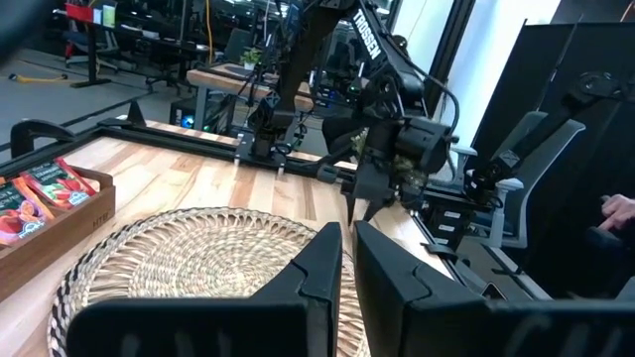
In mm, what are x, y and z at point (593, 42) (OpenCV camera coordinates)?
(1834, -936, 2126)

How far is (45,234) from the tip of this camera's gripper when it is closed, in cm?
40.0

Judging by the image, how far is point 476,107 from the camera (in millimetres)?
3416

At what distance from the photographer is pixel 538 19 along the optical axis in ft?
9.651

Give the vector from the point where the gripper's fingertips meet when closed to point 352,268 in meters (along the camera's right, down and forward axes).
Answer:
(0.042, 0.116, 0.395)

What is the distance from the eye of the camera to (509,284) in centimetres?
228.9

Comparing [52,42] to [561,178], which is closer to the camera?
[561,178]

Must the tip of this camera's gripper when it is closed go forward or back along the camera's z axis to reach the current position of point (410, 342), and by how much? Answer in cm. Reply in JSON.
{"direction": "back", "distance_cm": 5.2}

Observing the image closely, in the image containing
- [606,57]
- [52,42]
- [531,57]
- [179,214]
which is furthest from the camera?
[52,42]

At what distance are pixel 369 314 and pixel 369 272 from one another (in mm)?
12

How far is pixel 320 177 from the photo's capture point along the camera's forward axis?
568 millimetres

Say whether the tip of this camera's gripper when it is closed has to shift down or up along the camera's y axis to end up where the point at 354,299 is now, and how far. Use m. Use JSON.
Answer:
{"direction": "down", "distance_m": 0.141}

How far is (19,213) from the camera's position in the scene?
0.354 metres

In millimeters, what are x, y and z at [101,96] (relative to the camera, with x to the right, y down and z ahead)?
(-2445, -960, 3575)

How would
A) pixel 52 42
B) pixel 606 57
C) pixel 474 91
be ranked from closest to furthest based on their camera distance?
1. pixel 606 57
2. pixel 474 91
3. pixel 52 42

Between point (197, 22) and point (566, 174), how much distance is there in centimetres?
393.2

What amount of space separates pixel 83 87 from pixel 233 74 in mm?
2701

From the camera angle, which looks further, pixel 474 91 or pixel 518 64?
pixel 474 91

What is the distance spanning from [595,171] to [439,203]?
5.968ft

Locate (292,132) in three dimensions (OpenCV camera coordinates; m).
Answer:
(-0.069, -0.127, 0.820)

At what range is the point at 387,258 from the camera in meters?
0.077

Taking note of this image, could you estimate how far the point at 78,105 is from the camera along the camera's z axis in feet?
10.424

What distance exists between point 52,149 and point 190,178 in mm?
250

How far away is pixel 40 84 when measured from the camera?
3.455 metres

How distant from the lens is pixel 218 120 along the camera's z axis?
275.6cm

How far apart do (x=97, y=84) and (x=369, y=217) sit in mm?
4507

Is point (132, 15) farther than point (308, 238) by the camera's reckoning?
Yes
